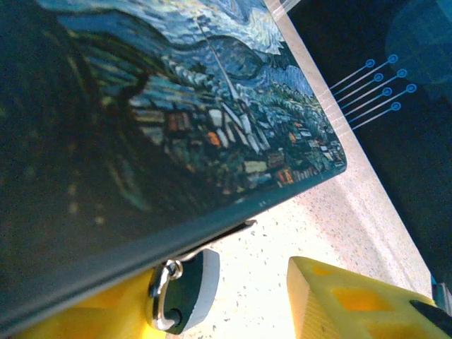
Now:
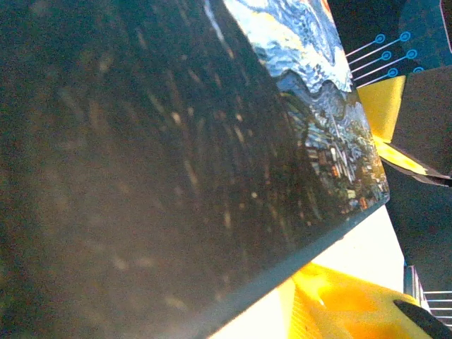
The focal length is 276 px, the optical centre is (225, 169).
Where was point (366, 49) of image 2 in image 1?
[358, 74]
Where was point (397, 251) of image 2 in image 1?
[421, 264]
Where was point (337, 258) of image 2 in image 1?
[346, 254]
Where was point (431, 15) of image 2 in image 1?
[413, 38]
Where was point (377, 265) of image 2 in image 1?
[396, 272]
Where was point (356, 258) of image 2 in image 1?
[369, 259]
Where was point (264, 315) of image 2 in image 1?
[269, 284]
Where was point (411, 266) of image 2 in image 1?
[441, 284]
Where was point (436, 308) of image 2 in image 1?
out of view
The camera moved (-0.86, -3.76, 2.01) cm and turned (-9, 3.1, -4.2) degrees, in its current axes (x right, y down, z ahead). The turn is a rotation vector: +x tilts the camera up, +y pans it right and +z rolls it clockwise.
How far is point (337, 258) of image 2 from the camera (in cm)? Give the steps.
In image 1: (346, 254)
Lens distortion: small
Without the rotation = (346, 254) rotated by (9, -3.1, 4.2) degrees = (320, 215)
Shift in y = 215 - 258 = -43 px
Pixels from centre = 215 - 169 = 46 px
Depth = (focal length · move down - pixels from centre · move ahead) / shift = (276 · (-3.76) - 46 · 2.01) / (-43) = (-1037.76 - 92.46) / (-43) = -1130.22 / (-43) = 26.3 cm
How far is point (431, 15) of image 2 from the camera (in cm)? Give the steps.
In image 1: (413, 38)
Lens distortion: small
Without the rotation = (413, 38) rotated by (9, -3.1, 4.2) degrees = (418, 1)
Shift in y = 1 - 15 = -14 px
Pixels from centre = 1 - 169 = -168 px
Depth = (focal length · move down - pixels from centre · move ahead) / shift = (276 · (-3.76) - (-168) · 2.01) / (-14) = (-1037.76 - (-337.68)) / (-14) = -700.08 / (-14) = 50.0 cm
